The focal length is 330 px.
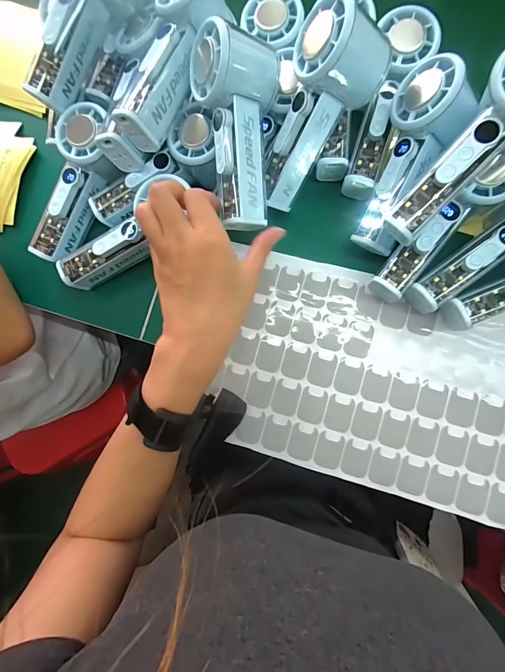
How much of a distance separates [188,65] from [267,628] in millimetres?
407

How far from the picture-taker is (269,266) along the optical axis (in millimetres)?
338

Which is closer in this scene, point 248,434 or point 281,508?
point 248,434

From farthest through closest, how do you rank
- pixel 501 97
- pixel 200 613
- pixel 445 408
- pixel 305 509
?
pixel 305 509, pixel 445 408, pixel 501 97, pixel 200 613

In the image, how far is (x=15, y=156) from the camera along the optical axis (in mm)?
366

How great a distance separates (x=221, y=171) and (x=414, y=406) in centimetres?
27.7

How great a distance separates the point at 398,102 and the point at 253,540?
37.0 centimetres

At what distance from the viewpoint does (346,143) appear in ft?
1.001

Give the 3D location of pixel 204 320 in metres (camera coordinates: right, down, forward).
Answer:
(-0.035, -0.011, 0.246)

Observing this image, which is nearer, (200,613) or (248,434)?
(200,613)

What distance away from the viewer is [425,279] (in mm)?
288

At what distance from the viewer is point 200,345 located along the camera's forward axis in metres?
0.255

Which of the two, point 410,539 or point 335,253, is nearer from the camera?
point 335,253

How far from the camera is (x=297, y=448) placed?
32.6 cm

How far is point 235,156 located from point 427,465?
0.327 metres

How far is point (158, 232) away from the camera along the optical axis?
24.6 cm

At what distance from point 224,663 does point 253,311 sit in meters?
0.253

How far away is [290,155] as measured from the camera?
292 millimetres

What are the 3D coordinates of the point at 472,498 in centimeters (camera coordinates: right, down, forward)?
(20.1, 14.9, 30.1)

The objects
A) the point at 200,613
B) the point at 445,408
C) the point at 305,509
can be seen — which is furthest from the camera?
the point at 305,509

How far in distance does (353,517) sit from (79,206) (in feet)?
1.443

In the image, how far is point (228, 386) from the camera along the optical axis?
0.334 meters

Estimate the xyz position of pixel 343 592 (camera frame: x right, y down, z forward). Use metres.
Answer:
(0.056, 0.157, 0.204)
